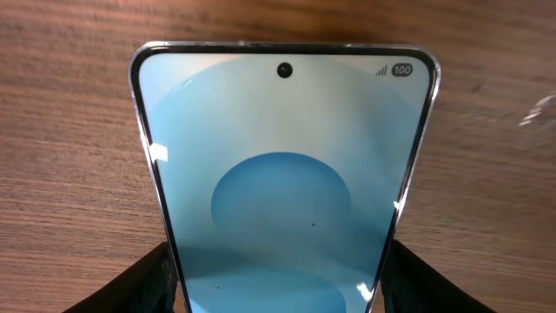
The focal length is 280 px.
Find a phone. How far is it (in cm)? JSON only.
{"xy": [282, 124], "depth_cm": 6.6}
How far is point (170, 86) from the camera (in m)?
0.062
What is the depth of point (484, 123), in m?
0.084
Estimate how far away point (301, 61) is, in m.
0.061
